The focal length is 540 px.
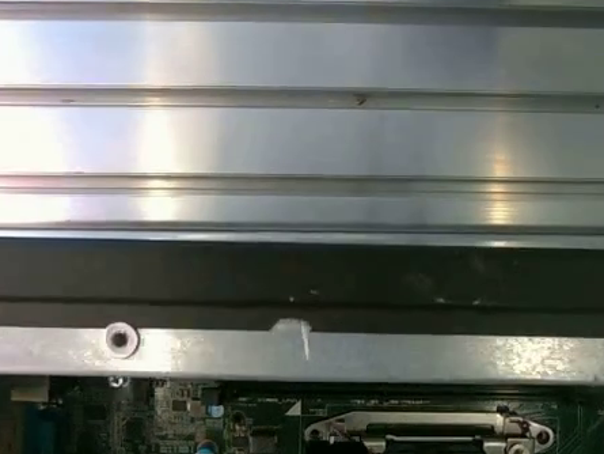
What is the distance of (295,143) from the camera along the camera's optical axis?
0.839ft

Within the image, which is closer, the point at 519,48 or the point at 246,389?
the point at 246,389

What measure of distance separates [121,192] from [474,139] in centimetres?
16.8

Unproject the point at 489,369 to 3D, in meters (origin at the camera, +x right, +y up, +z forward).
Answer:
(0.026, -0.019, 0.072)

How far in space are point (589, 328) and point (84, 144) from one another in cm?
23.2

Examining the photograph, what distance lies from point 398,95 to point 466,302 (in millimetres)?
201

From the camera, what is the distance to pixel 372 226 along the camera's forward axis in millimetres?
255

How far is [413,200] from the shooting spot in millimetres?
256

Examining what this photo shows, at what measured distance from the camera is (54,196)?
0.250 m

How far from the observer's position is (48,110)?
0.249 meters

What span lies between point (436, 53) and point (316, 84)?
0.190 feet

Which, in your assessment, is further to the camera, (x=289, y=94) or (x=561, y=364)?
(x=289, y=94)

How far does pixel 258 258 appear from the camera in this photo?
0.072m

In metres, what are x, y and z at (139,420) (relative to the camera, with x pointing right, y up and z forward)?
(-0.068, -0.080, 0.218)

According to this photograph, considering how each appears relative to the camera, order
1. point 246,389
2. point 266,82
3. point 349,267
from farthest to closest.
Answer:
point 266,82
point 246,389
point 349,267

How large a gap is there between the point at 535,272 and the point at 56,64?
23.9cm

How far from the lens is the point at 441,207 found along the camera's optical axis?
0.256 m

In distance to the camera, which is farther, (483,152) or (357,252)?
(483,152)

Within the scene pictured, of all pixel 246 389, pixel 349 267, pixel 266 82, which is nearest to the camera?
pixel 349 267

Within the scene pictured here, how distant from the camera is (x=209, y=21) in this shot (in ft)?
0.828

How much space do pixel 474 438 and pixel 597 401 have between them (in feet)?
0.183

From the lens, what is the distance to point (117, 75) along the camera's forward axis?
0.247 metres

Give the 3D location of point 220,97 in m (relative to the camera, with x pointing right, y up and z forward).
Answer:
(-0.038, 0.060, 0.254)
